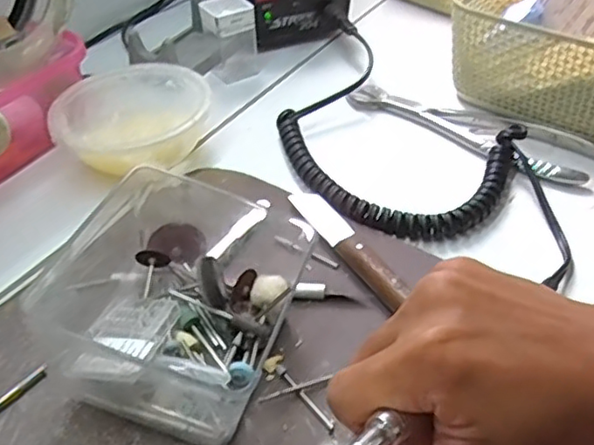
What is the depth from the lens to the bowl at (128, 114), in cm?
44.7
